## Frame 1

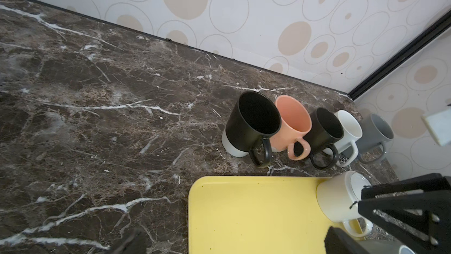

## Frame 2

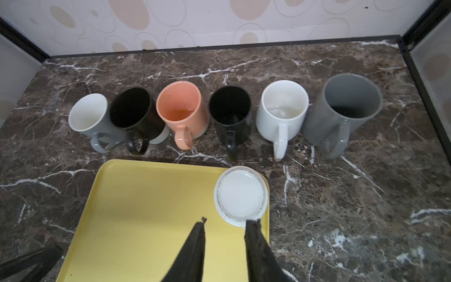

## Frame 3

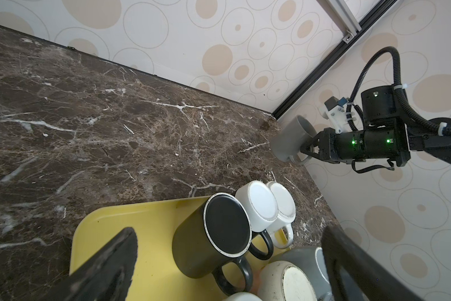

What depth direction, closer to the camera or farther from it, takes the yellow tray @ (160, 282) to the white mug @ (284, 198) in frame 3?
Farther.

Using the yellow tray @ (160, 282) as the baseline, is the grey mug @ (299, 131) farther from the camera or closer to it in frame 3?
Farther.

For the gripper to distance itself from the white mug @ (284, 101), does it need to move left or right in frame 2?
Left.

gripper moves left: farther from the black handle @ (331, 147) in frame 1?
Yes.

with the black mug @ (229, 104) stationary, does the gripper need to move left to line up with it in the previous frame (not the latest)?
No.

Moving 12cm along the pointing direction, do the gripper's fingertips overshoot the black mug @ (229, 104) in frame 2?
No.

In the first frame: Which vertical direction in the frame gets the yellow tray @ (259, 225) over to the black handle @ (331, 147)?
Up.

